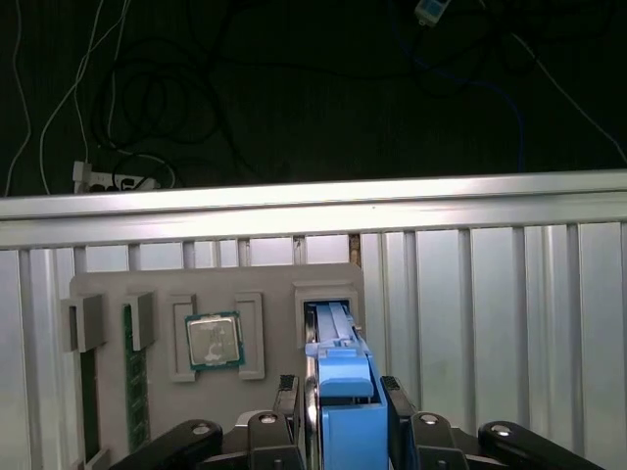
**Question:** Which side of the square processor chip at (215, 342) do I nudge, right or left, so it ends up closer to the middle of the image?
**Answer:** left

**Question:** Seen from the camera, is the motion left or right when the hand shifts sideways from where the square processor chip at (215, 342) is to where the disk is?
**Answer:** right

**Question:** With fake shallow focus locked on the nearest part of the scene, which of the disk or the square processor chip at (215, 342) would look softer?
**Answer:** the square processor chip

